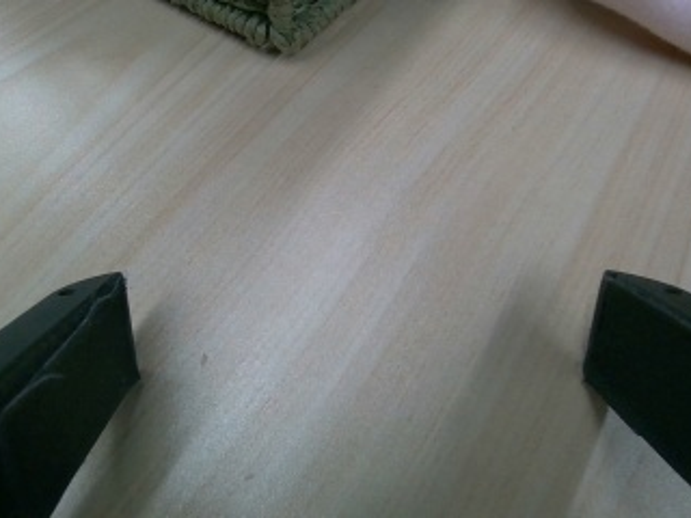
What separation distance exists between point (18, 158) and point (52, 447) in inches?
3.47

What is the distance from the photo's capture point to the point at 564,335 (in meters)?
0.106

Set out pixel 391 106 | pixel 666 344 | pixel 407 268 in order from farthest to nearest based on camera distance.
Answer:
pixel 391 106
pixel 407 268
pixel 666 344

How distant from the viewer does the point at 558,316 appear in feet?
0.354

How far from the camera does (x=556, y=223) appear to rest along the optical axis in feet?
0.388

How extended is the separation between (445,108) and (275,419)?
94mm

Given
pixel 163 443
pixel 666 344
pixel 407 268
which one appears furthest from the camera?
pixel 407 268

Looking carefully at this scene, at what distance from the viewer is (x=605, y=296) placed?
79 millimetres

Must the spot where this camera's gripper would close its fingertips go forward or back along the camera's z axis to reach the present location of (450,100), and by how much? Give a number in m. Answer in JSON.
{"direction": "forward", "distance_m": 0.021}

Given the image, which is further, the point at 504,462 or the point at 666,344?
the point at 504,462

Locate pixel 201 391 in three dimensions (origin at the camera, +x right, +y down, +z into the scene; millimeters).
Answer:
(-29, 27, 94)

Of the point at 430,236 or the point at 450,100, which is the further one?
the point at 450,100

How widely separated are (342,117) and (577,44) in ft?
0.263

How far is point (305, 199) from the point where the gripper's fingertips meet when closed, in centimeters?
2.5

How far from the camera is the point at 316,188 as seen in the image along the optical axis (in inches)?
4.64

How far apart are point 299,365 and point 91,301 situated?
43 mm

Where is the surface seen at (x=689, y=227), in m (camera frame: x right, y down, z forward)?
(0.084, -0.008, 0.120)

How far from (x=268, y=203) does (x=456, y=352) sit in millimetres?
56

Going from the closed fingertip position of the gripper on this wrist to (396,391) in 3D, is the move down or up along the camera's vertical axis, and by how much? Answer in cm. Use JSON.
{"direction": "down", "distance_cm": 2.0}

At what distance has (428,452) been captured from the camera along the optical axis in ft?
0.303

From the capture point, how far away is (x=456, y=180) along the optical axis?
0.401ft

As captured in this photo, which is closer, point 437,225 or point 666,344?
point 666,344

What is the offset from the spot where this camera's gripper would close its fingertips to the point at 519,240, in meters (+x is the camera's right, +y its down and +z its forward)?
(0.040, -0.012, 0.001)

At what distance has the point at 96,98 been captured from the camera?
0.126m

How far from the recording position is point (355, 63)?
0.456ft

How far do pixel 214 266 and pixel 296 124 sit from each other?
0.154 ft

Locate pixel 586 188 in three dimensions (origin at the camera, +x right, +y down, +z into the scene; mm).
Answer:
(61, -18, 124)
